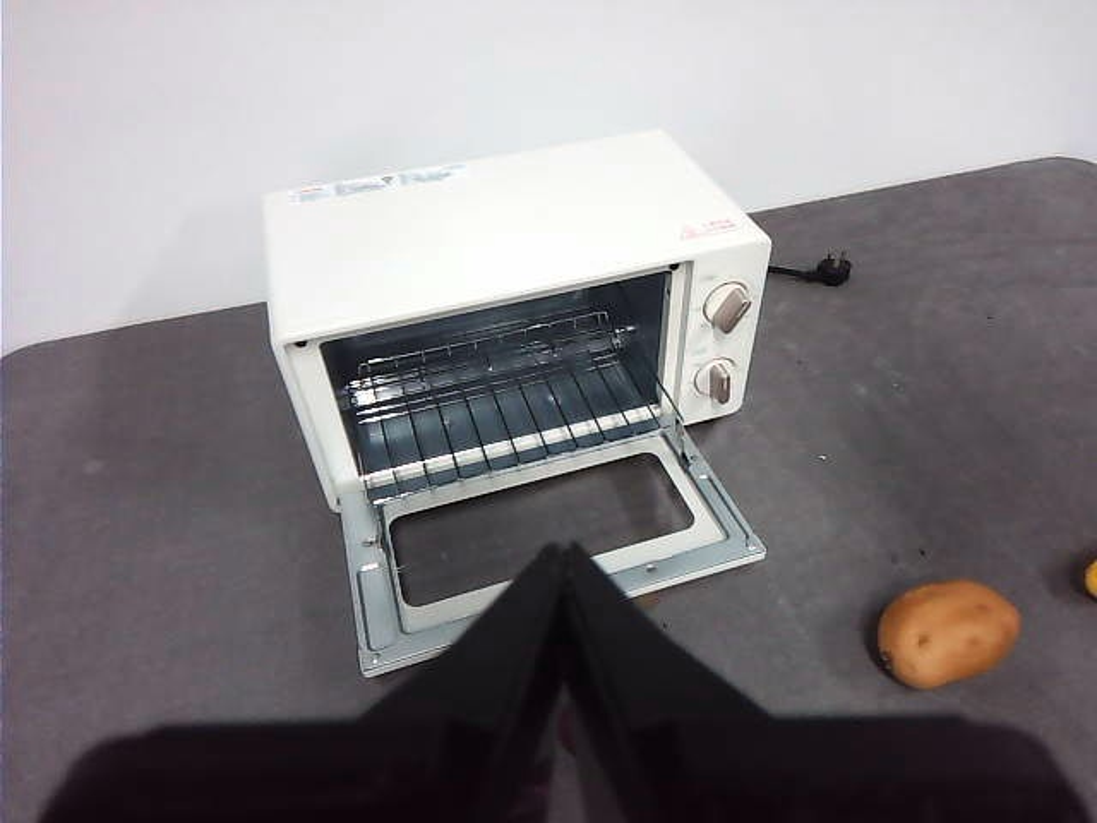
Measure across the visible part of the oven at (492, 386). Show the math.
Actual size: about 35.3 cm
Edge pixels: (305, 439), (756, 314)
Apparent size = sqrt((756 - 305)^2 + (439 - 314)^2) = 468 px
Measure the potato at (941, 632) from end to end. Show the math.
Actual size: about 9.2 cm
Edge pixels: (879, 651), (1015, 610)
Apparent size = sqrt((1015 - 879)^2 + (651 - 610)^2) = 142 px
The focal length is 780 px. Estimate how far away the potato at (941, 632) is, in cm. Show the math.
Distance from the camera = focal length * actual size / apparent size = 780 * 9.2 / 142 = 50.5 cm
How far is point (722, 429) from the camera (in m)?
0.71
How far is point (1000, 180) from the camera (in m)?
1.04
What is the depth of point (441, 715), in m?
0.08
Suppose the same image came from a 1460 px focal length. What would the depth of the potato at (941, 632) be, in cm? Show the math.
Distance from the camera = focal length * actual size / apparent size = 1460 * 9.2 / 142 = 94.6 cm
